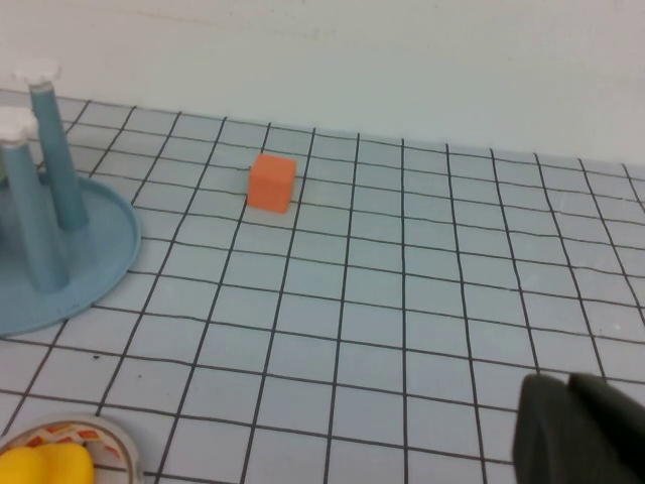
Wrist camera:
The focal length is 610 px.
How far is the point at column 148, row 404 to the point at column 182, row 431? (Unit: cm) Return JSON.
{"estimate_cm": 3.0}
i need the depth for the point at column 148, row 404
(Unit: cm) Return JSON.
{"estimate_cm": 38.6}
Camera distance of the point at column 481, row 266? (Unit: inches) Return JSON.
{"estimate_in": 20.5}
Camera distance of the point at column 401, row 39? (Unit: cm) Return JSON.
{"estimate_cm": 59.5}
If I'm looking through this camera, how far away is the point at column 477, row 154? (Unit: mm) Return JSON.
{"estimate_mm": 655}
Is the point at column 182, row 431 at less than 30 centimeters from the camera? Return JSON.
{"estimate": false}
